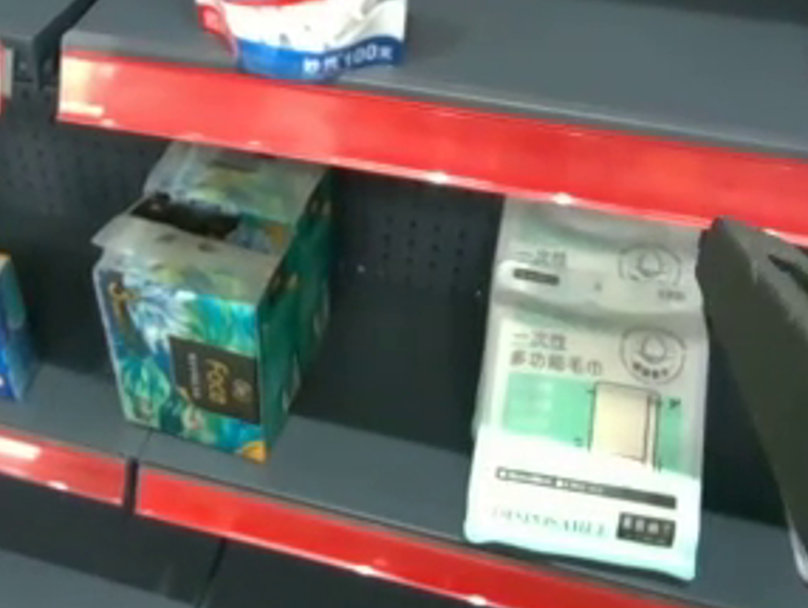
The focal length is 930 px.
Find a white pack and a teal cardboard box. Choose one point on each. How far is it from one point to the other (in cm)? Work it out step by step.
White pack: at (594, 386), depth ≈ 71.7 cm
Teal cardboard box: at (216, 255), depth ≈ 66.0 cm
Offset in the image plane ≈ 30.3 cm
Depth offset = 71.7 − 66.0 = 5.7 cm
Total distance = √(offset in the image plane² + depth offset²) = √(30.3² + 5.7²) = 30.8 cm
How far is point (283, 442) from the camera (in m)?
0.77
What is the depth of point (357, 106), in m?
0.48
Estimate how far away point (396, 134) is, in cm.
47.7
